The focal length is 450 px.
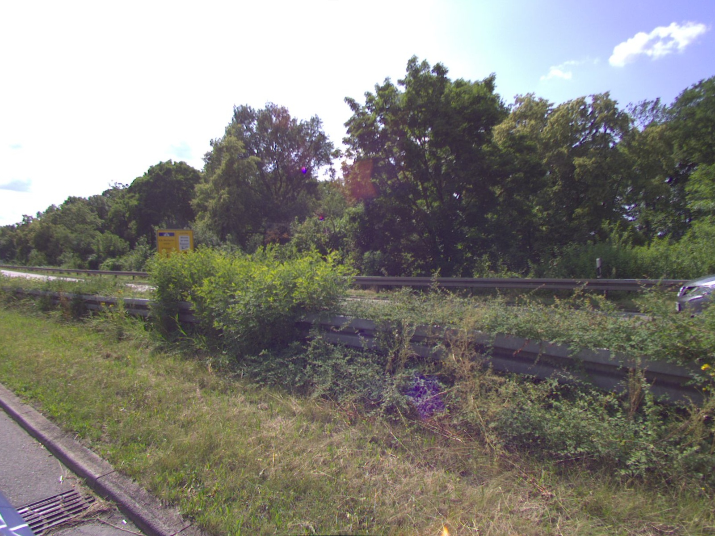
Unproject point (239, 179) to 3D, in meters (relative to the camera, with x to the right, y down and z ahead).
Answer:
(-11.30, -8.27, 42.13)

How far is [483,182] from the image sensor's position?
1646 centimetres

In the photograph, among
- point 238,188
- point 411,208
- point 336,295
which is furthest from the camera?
point 238,188

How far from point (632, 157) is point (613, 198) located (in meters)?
3.14

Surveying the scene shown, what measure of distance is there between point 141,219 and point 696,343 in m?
81.6

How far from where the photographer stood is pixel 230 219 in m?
37.8

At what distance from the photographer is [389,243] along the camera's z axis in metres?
20.6

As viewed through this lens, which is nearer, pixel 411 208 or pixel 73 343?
pixel 73 343

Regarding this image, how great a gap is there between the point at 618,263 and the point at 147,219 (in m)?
66.3

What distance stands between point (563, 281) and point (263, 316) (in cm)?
1142

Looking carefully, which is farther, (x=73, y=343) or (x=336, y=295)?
(x=73, y=343)

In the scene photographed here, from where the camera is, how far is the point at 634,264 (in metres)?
14.2

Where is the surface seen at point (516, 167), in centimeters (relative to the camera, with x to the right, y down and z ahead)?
(605, -373, 1731)

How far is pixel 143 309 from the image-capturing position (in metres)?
7.66

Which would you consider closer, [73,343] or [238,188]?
[73,343]

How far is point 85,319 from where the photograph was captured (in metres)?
9.25

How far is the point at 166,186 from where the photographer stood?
68073mm

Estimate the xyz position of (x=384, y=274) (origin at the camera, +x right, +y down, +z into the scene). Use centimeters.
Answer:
(116, 27, 1918)

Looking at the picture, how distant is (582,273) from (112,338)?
14260 mm

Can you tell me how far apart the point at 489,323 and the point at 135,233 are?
75.3 m

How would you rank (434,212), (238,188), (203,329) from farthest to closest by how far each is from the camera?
1. (238,188)
2. (434,212)
3. (203,329)

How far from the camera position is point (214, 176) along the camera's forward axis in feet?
149

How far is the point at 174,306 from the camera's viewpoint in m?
6.55
